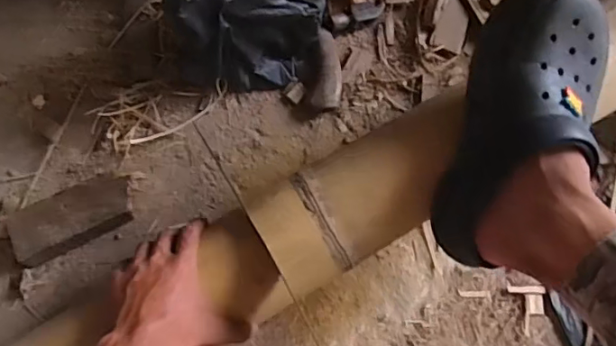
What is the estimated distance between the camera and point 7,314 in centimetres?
61.5

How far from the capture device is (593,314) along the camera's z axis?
16.69 inches

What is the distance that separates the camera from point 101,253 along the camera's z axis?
64.8 centimetres

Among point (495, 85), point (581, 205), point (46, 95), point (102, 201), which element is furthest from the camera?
point (46, 95)

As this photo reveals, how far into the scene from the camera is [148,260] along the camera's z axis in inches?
19.81

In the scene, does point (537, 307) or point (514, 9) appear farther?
point (537, 307)

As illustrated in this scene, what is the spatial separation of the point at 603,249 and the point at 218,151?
1.419ft

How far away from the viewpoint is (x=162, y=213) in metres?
0.664

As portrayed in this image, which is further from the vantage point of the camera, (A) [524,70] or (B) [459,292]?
(B) [459,292]

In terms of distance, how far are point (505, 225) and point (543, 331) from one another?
0.243 metres

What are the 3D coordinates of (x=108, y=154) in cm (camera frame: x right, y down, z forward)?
(-25.3, -2.4, 68.1)

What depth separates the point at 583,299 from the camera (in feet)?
1.411

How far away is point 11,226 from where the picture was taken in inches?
24.66

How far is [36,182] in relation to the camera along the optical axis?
66.4cm

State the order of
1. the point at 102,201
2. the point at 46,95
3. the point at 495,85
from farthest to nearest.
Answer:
the point at 46,95
the point at 102,201
the point at 495,85

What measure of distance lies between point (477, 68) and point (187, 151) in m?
0.362

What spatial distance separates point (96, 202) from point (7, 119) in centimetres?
19.4

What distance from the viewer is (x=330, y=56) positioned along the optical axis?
707 millimetres

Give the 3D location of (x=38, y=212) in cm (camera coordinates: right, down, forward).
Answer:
(-30.9, 4.5, 61.7)

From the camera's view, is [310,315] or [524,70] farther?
[310,315]

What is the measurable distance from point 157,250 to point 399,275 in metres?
0.285

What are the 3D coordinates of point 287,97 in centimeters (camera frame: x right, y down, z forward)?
(-2.8, -9.9, 70.8)

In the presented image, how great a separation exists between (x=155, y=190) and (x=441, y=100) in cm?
35.5
